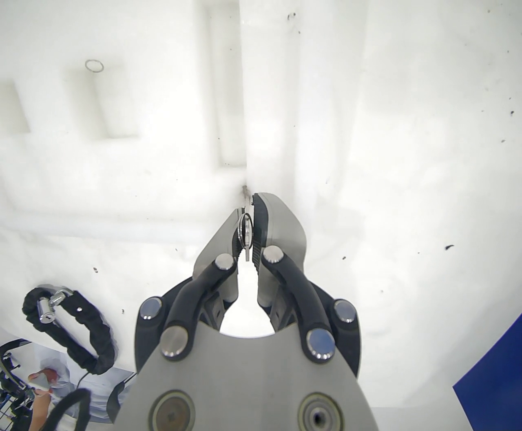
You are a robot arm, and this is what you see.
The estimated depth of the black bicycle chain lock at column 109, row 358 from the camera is 33 centimeters.
